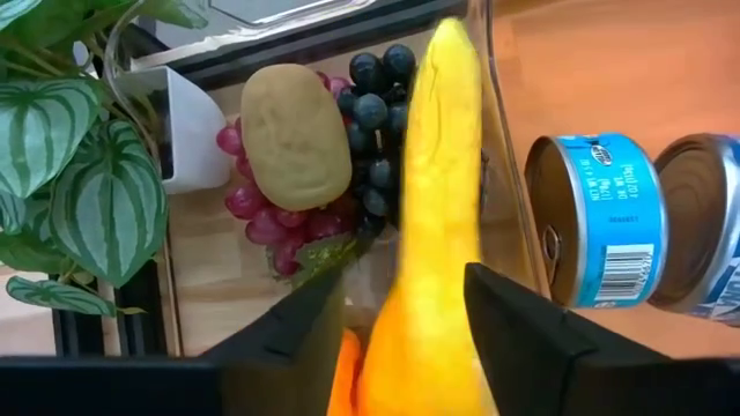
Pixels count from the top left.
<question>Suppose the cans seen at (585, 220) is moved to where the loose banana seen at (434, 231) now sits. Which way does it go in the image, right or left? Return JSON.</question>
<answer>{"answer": "left"}</answer>
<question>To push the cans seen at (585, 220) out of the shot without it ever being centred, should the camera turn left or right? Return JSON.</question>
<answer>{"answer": "left"}</answer>
